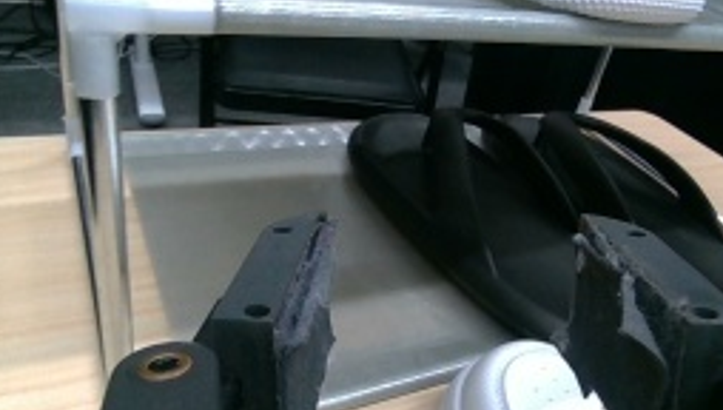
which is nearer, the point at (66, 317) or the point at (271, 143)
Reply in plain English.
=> For the point at (66, 317) versus the point at (271, 143), closer to the camera is the point at (66, 317).
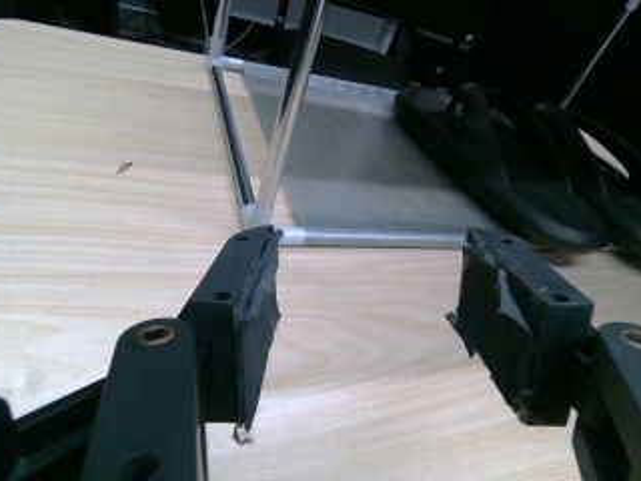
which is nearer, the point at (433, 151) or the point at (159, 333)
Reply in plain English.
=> For the point at (433, 151) versus the point at (159, 333), closer to the camera is the point at (159, 333).
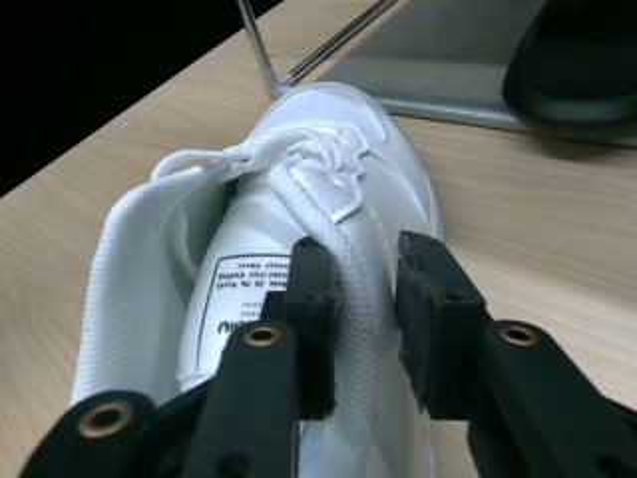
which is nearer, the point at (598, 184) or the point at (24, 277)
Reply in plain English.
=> For the point at (598, 184) versus the point at (24, 277), closer to the camera is the point at (598, 184).
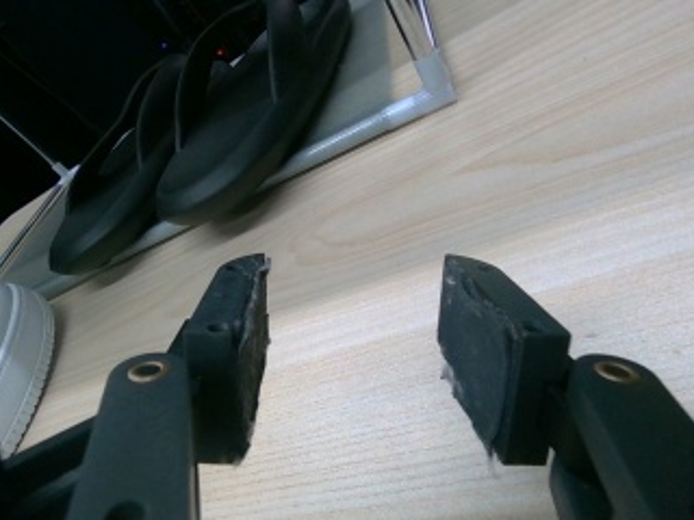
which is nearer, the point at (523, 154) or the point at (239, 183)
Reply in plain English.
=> For the point at (523, 154) versus the point at (239, 183), closer to the camera is the point at (523, 154).
